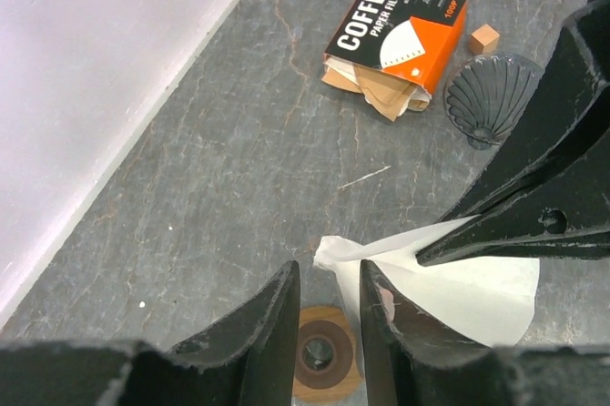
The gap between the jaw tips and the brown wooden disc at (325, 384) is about 29.5 cm.
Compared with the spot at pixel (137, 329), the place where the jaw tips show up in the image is higher.
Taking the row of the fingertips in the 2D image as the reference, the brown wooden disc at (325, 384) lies below it.
